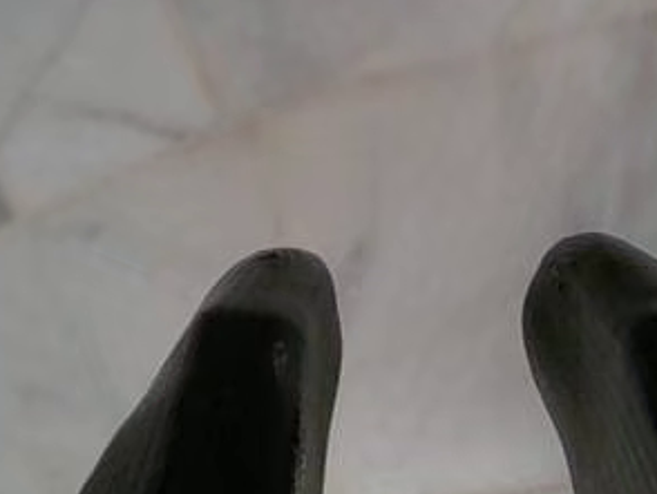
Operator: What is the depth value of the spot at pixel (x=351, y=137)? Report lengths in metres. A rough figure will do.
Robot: 0.74m
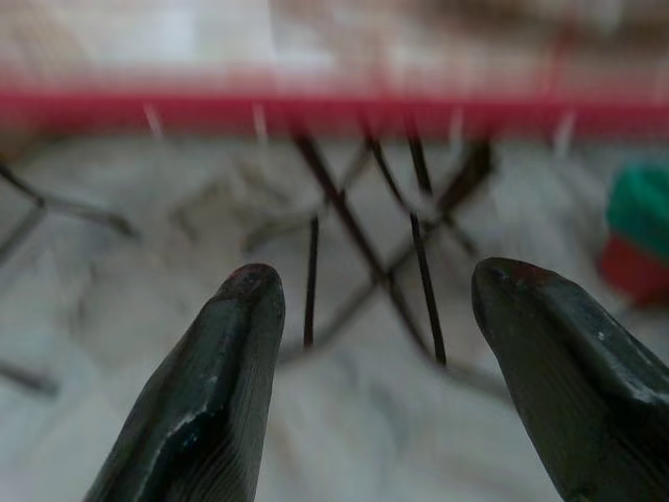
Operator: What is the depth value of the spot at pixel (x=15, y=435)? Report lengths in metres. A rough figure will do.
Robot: 0.83m
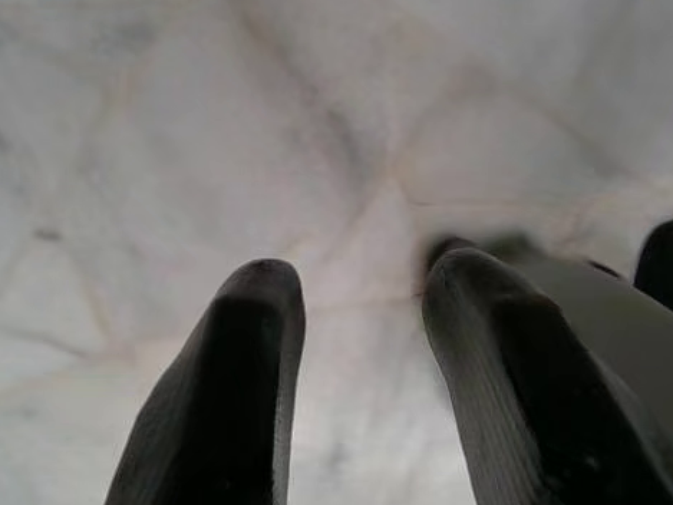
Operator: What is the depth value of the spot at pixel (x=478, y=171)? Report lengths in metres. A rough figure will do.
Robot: 0.65m
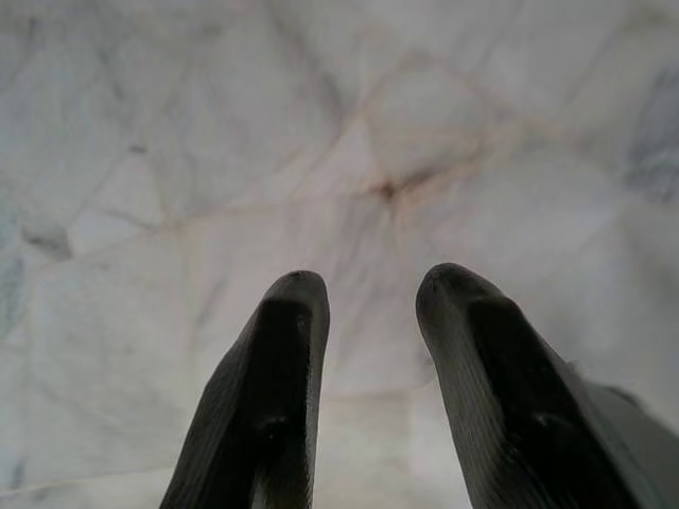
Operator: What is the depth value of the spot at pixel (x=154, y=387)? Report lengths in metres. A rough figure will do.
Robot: 0.81m
